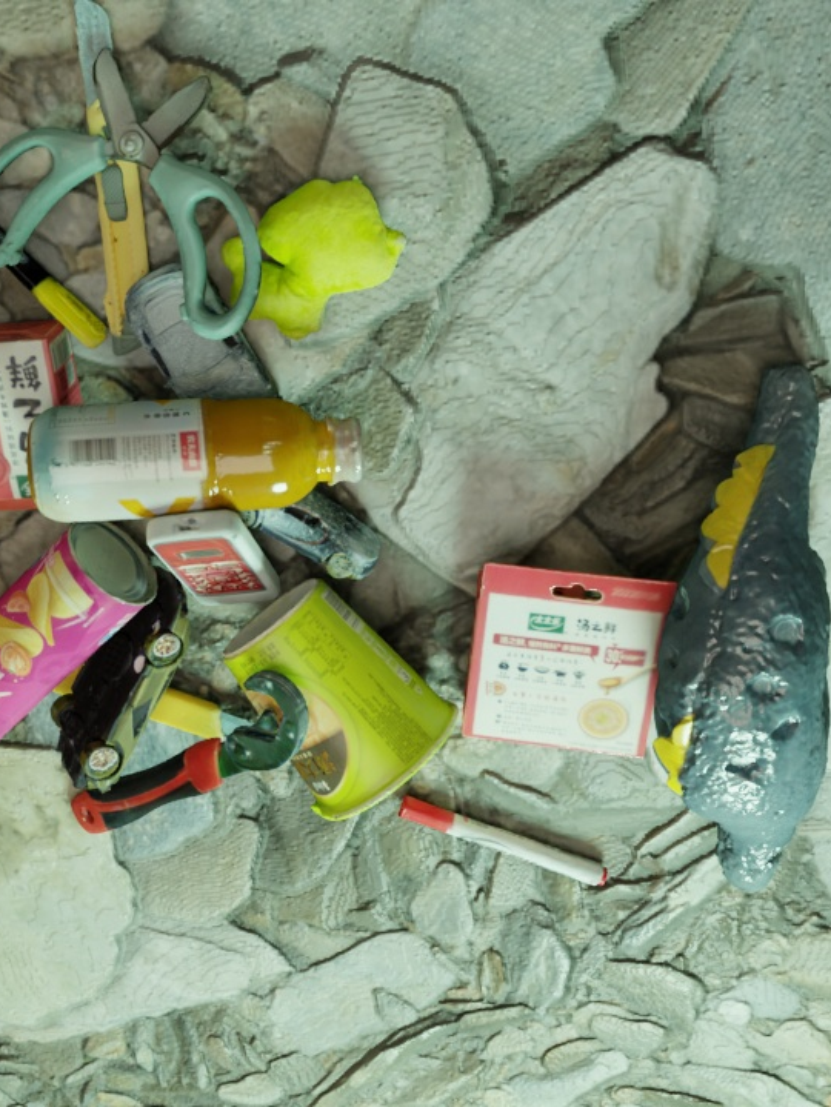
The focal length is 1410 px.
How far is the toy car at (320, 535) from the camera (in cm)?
86.0
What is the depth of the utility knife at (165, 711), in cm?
96.1
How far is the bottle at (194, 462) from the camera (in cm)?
81.2
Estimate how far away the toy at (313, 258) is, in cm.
79.6
